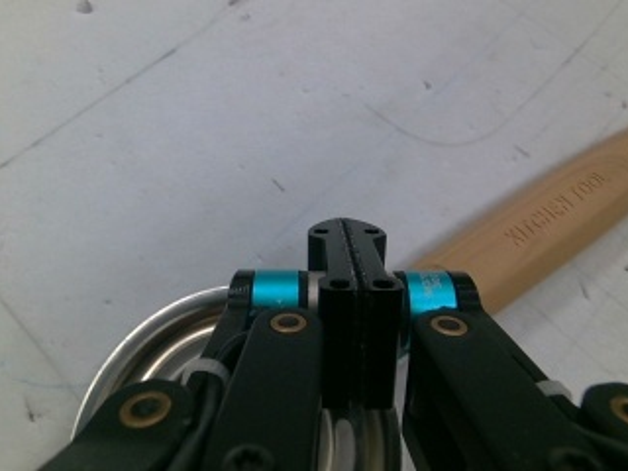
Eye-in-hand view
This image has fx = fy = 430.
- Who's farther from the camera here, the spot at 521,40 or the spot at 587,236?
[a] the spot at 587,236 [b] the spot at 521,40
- b
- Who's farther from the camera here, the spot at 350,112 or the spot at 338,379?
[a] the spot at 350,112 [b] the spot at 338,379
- a
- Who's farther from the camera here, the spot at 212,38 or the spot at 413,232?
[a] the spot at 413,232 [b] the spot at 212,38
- b
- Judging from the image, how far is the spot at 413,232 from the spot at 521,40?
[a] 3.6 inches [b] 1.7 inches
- a
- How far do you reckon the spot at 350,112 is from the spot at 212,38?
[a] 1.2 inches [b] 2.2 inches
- b
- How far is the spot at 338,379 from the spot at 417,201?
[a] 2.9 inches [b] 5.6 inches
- a
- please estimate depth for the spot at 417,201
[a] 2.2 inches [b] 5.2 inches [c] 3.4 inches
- b
